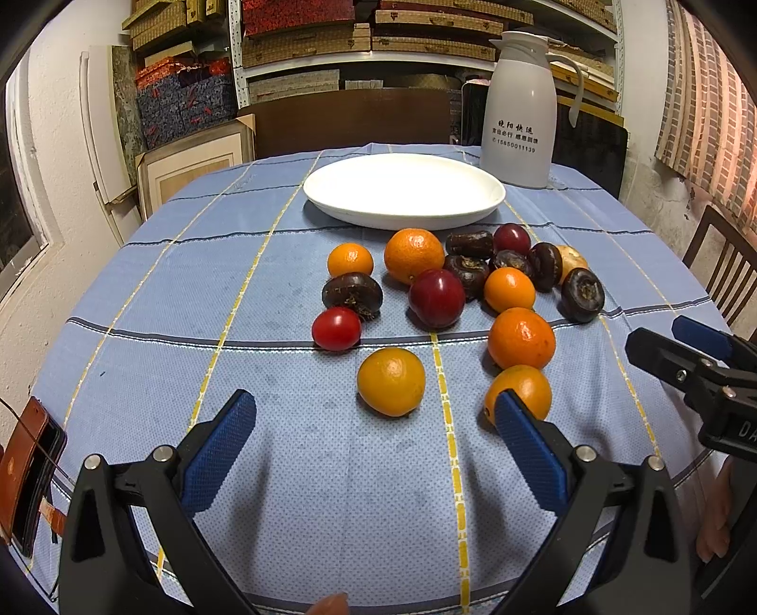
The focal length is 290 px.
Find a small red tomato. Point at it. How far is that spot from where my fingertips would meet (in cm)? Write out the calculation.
Where the fingertips would meet: pixel (373, 387), depth ≈ 13.1 cm
Small red tomato: pixel (335, 329), depth ≈ 17.9 cm
Forward = object depth − fingertip depth = 17.9 − 13.1 = 4.8 cm
Right of the fingertips ≈ -2.4 cm
Down from the fingertips ≈ -2.3 cm
Straight-line distance = √(forward² + right² + down²) = √(4.8² + (-2.4)² + (-2.3)²) = 5.8 cm
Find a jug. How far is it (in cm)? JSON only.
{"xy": [521, 101], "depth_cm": 33.9}
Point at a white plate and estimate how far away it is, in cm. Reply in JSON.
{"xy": [382, 190], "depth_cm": 38.1}
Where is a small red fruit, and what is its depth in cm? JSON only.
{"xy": [511, 235], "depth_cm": 24.3}
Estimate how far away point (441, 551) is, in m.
0.100
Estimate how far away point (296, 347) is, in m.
0.196
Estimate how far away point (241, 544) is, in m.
0.100
